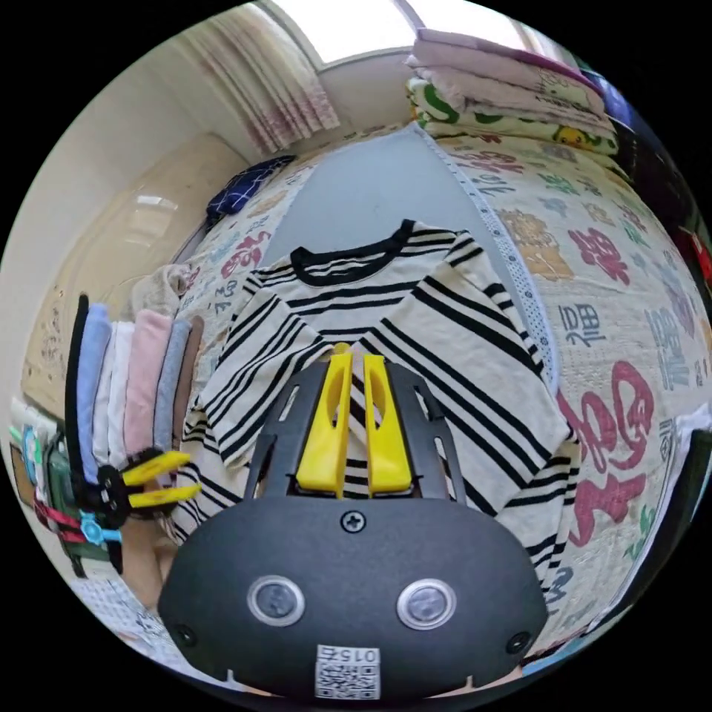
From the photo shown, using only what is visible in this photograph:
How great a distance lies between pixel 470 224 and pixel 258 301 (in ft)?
1.59

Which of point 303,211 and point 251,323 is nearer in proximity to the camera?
point 251,323

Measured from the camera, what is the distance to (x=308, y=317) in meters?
0.36

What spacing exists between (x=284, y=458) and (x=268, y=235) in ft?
2.54

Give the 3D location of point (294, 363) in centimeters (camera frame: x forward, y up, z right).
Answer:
(31.8, -0.1, -9.8)

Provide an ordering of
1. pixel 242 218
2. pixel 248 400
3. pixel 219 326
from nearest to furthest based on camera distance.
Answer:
pixel 248 400
pixel 219 326
pixel 242 218

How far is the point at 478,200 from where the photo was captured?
1.161 ft

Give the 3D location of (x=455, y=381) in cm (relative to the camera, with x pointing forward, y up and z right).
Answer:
(23.9, -2.4, 12.0)

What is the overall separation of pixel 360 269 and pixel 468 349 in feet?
0.76

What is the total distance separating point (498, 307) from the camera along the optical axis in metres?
0.25

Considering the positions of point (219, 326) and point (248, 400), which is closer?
point (248, 400)

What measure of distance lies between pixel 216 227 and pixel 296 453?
1.60 meters

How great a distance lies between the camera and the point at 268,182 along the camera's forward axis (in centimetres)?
106.4

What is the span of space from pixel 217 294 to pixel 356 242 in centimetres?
50.4

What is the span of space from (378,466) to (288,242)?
617 mm

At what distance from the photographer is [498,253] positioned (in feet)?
0.95

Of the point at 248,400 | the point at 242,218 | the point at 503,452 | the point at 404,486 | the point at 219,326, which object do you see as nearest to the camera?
the point at 404,486

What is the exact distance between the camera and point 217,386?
0.39m

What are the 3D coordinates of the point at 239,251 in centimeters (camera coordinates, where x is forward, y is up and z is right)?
(65.4, 41.8, -44.8)

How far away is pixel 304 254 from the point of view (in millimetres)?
432

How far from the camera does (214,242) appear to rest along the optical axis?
0.85m

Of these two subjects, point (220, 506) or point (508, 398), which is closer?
point (508, 398)

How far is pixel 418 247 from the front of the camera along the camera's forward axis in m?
0.33
